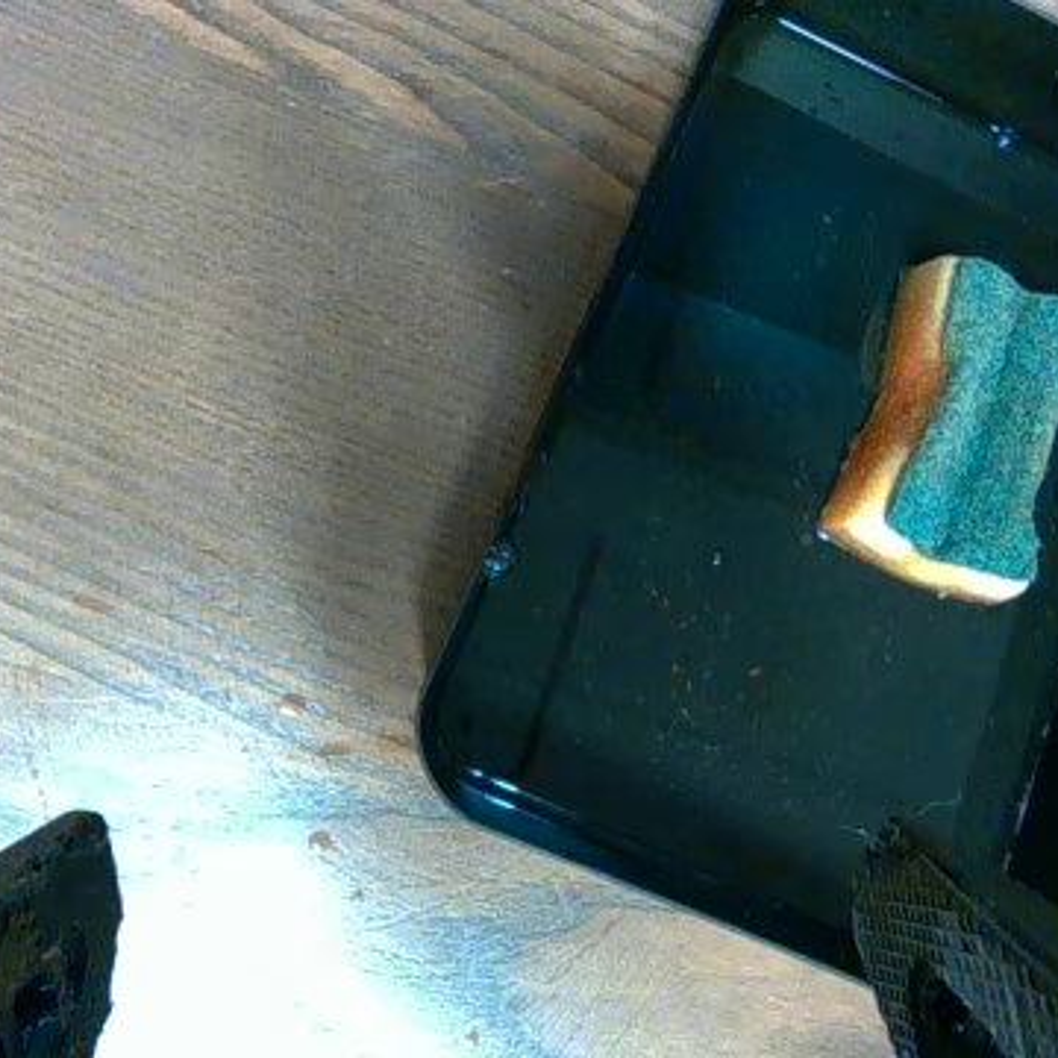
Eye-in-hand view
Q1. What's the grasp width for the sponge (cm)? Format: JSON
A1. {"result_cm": 5.0}

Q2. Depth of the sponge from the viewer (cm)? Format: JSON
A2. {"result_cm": 26.4}

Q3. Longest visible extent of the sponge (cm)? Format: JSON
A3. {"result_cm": 9.1}

